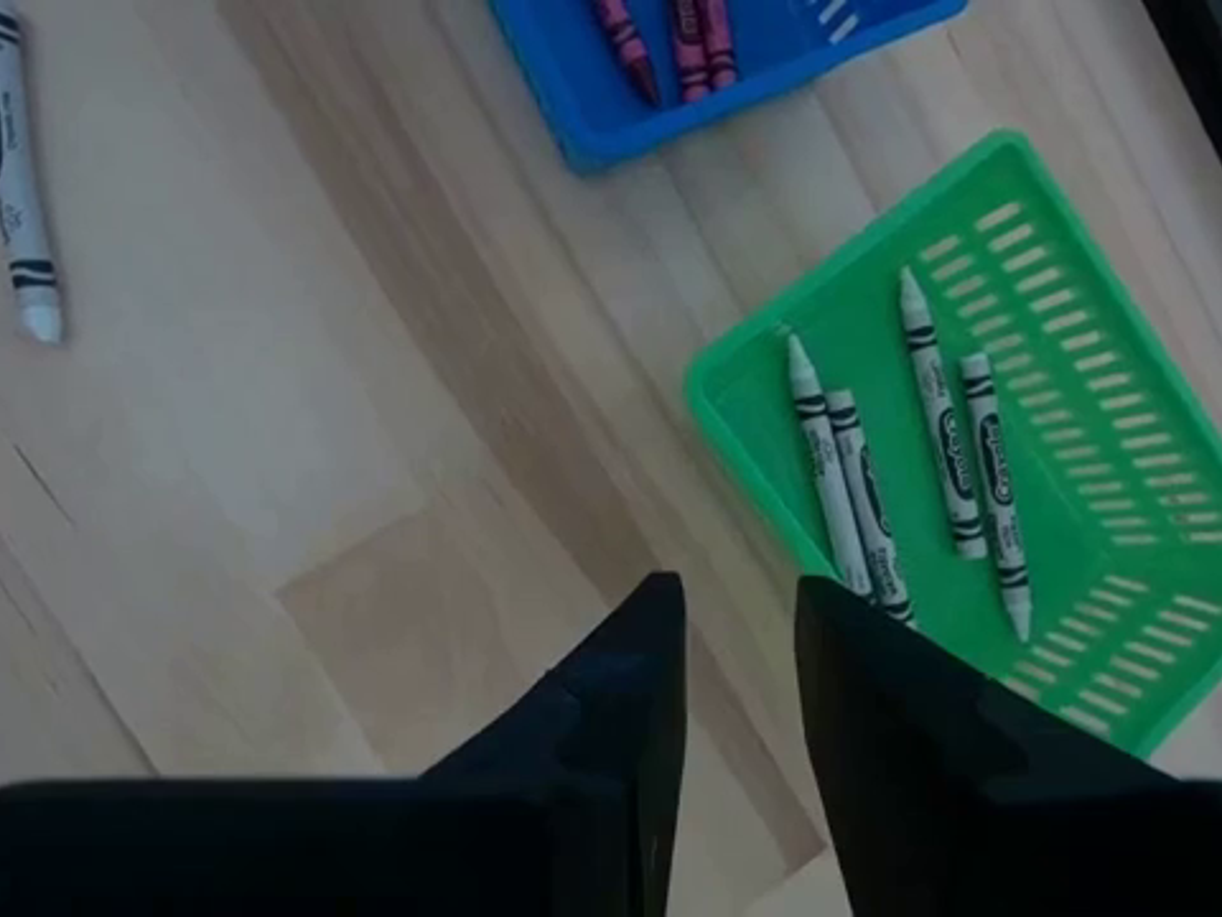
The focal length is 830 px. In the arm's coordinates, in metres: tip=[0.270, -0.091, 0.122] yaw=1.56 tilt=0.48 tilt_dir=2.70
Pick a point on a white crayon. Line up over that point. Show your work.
White crayon: at (8, 123)
Going straight down, the gripper lands at: (606, 560)
Gap right in the picture ≈ -0.149 m
Gap up in the picture ≈ 0.107 m
Picture right, in the arm's axes = (cos(yaw), sin(yaw)) = (cos(1.56), sin(1.56)) = (0.011, 1.000)
Picture up, in the arm's axes = (-sin(yaw), cos(yaw)) = (-1.000, 0.011)
Move = gap right × picture right + gap up × picture up = -0.149 × (0.011, 1.000) + 0.107 × (-1.000, 0.011) = (-0.109, -0.148) m
Target = tip + move = (0.270, -0.091) + (-0.109, -0.148) = (0.161, -0.239) m
Length of the move = √((-0.109)² + (-0.148)²) = 0.184 m
Lined up before moving (within 0.02 m)? 0.184 ≥ 0.02, so no
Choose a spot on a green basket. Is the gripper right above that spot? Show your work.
Green basket: at (1162, 559)
Going straight down, the gripper lands at: (606, 560)
Gap right in the picture ≈ 0.169 m
Gap up in the picture ≈ 0.000 m
Picture right, in the arm's axes = (cos(yaw), sin(yaw)) = (cos(1.56), sin(1.56)) = (0.011, 1.000)
Picture up, in the arm's axes = (-sin(yaw), cos(yaw)) = (-1.000, 0.011)
Move = gap right × picture right + gap up × picture up = 0.169 × (0.011, 1.000) + 0.000 × (-1.000, 0.011) = (0.002, 0.169) m
Target = tip + move = (0.270, -0.091) + (0.002, 0.169) = (0.272, 0.078) m
Length of the move = √(0.002² + 0.169²) = 0.169 m
Lined up (within 0.02 m)? 0.169 ≥ 0.02, so no
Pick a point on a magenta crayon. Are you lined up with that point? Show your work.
Magenta crayon: at (625, 49)
Going straight down, the gripper lands at: (606, 560)
Gap right in the picture ≈ 0.002 m
Gap up in the picture ≈ 0.144 m
Picture right, in the arm's axes = (cos(yaw), sin(yaw)) = (cos(1.56), sin(1.56)) = (0.011, 1.000)
Picture up, in the arm's axes = (-sin(yaw), cos(yaw)) = (-1.000, 0.011)
Move = gap right × picture right + gap up × picture up = 0.002 × (0.011, 1.000) + 0.144 × (-1.000, 0.011) = (-0.144, 0.004) m
Target = tip + move = (0.270, -0.091) + (-0.144, 0.004) = (0.126, -0.087) m
Length of the move = √((-0.144)² + 0.004²) = 0.144 m
Lined up (within 0.02 m)? 0.144 ≥ 0.02, so no
